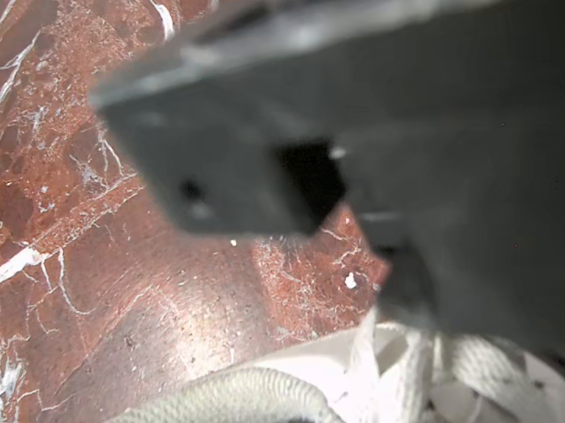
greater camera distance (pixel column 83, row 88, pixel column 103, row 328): pixel column 83, row 88
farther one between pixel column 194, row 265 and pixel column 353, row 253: pixel column 194, row 265
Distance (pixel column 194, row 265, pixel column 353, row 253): 0.084 meters
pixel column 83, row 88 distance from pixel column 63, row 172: 0.054 meters
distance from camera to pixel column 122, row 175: 0.304 meters
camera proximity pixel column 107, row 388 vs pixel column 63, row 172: pixel column 107, row 388
